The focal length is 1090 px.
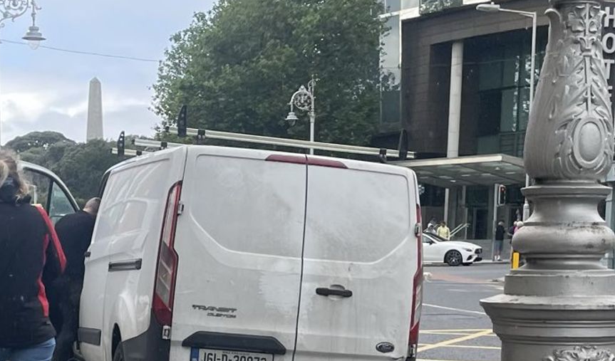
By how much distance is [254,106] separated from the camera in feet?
174

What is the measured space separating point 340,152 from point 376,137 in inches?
411

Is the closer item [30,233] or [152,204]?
[30,233]

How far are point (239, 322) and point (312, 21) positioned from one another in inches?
1798

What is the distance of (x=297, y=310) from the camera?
23.9ft

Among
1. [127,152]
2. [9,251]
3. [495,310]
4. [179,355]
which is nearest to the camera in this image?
[495,310]

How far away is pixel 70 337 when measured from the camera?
958cm

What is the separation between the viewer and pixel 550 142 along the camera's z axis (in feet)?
14.5

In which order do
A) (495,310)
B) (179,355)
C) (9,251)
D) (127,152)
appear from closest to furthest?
1. (495,310)
2. (9,251)
3. (179,355)
4. (127,152)

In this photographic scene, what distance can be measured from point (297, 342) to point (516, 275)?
3.07 meters

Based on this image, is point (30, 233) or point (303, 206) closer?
point (30, 233)

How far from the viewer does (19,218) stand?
5645mm

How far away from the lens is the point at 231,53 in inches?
2132

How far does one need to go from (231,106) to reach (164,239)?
46.2 meters

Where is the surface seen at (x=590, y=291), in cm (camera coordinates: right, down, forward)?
(110, 43, 431)

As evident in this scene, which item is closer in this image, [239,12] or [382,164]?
[382,164]

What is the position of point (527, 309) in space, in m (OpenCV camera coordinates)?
(0.85, 0.50, 4.25)

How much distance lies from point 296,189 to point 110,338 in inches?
75.8

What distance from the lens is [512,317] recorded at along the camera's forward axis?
14.1 feet

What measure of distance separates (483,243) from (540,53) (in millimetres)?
9558

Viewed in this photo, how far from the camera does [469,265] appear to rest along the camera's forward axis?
4411cm

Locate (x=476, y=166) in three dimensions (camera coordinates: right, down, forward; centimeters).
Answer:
(766, -65, 5005)

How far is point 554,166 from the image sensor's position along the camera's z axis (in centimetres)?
440
